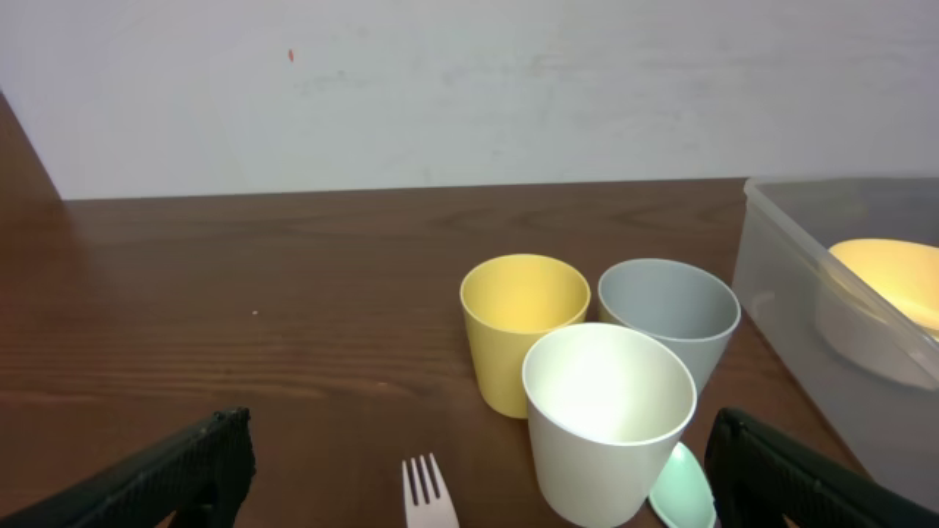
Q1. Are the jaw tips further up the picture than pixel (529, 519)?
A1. Yes.

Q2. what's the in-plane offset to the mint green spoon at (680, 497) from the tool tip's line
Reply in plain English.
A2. 10.9 cm to the right and 14.2 cm down in the tool frame.

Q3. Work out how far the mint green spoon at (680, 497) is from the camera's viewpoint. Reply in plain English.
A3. That's 24.3 cm.

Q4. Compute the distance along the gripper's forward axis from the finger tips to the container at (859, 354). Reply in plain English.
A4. Looks like 13.1 cm.

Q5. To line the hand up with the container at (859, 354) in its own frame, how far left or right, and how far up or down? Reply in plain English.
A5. In the gripper's frame, pointing the fingers straight at the container at (859, 354) calls for a shift of 20.4 cm to the right and 7.8 cm down.

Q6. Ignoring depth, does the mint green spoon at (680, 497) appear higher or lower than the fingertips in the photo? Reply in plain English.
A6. The mint green spoon at (680, 497) is lower in the photo.

